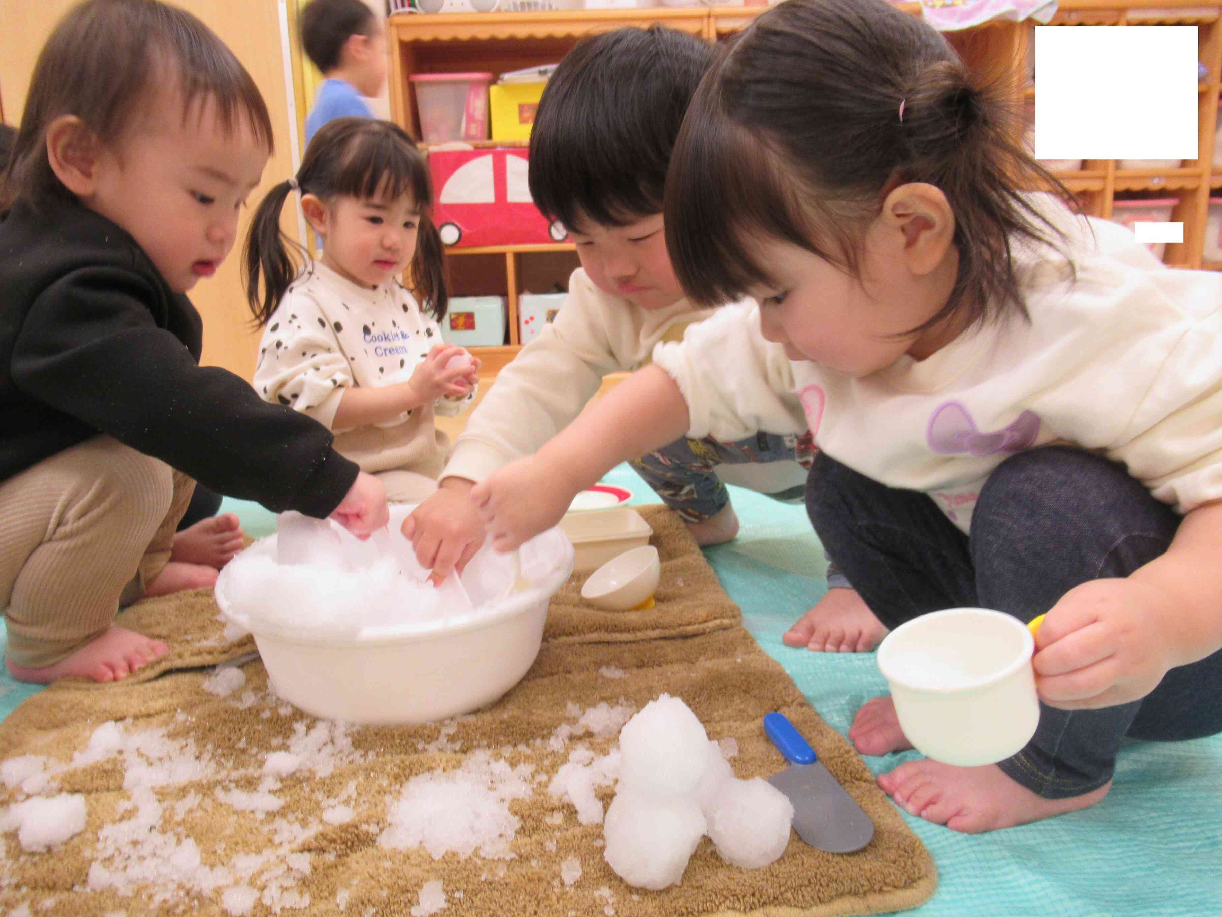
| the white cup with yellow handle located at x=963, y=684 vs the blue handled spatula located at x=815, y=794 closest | the white cup with yellow handle |
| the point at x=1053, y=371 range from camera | 29 inches |
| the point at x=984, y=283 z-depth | 30 inches |
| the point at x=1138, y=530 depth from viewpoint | 29 inches |
